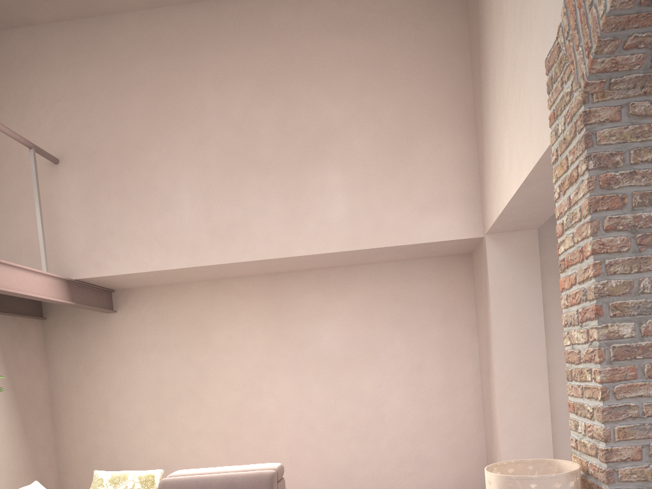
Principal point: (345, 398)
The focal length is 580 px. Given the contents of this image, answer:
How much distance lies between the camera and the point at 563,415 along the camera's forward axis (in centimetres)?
445

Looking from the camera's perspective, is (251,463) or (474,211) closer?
(474,211)

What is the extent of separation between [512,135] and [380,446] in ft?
9.34

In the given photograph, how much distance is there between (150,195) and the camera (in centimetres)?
461

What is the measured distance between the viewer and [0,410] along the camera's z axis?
4.77 metres

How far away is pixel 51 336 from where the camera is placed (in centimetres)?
545

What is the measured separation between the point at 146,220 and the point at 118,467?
231 cm

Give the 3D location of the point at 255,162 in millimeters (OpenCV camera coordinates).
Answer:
(-705, -1855, 4525)

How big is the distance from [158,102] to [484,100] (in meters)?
2.53

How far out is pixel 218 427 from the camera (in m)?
5.37

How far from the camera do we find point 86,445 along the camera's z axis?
18.0ft

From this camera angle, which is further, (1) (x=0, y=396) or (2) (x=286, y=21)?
(1) (x=0, y=396)

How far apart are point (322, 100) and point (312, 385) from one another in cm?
233

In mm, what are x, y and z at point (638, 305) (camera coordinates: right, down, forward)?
(1081, -343, 2131)

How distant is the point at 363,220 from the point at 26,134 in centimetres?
282

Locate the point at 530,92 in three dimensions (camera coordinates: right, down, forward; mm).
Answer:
(903, -1493, 2815)

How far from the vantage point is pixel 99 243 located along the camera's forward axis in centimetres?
466

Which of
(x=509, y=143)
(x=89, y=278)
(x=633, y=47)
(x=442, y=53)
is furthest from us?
(x=89, y=278)

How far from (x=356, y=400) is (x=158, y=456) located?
1.94 metres

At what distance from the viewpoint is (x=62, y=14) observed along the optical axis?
14.8 feet

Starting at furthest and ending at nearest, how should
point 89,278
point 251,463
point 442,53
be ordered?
point 251,463, point 89,278, point 442,53

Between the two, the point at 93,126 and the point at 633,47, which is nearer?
the point at 633,47

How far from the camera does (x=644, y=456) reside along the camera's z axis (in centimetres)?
217
